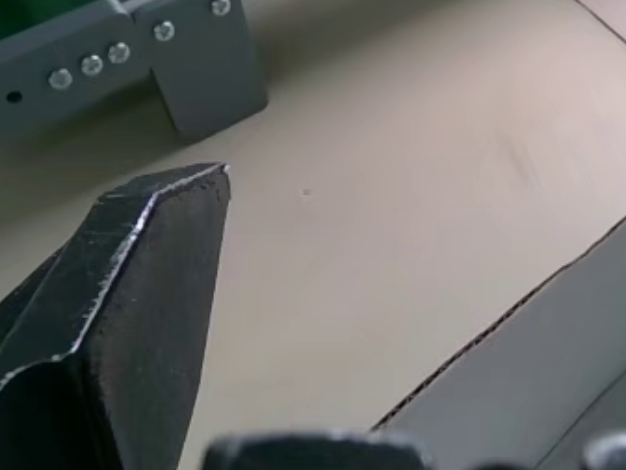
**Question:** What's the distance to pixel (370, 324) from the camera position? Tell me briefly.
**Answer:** Around 0.243 metres.

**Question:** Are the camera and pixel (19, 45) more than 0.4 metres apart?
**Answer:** nope

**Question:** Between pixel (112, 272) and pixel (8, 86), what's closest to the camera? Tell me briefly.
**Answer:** Closer: pixel (112, 272)

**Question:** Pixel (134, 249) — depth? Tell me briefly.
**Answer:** 0.072 metres, roughly.

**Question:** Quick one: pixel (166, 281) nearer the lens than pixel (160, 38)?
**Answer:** yep

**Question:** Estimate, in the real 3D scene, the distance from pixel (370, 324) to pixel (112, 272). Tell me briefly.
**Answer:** About 0.180 metres.

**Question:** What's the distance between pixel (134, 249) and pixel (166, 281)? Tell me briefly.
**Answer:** Just about 0.007 metres.

